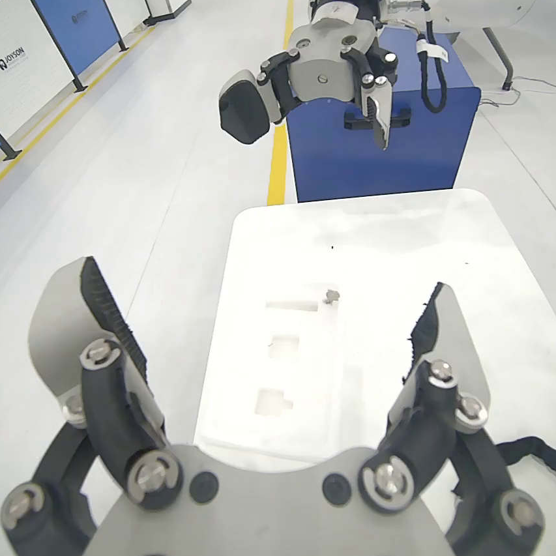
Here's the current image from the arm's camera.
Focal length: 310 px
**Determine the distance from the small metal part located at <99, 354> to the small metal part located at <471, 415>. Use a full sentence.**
The estimated distance from the small metal part located at <471, 415> to the small metal part located at <99, 354> is 97 millimeters.

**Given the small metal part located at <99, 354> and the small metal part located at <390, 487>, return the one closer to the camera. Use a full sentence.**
Checking the small metal part located at <99, 354> against the small metal part located at <390, 487>, the one with less depth is the small metal part located at <390, 487>.

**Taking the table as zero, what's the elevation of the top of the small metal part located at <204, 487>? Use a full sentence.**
The top of the small metal part located at <204, 487> is 437 millimeters above the table.

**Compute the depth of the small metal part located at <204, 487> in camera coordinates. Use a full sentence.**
As far as I can tell, the small metal part located at <204, 487> is 61 millimeters from the camera.

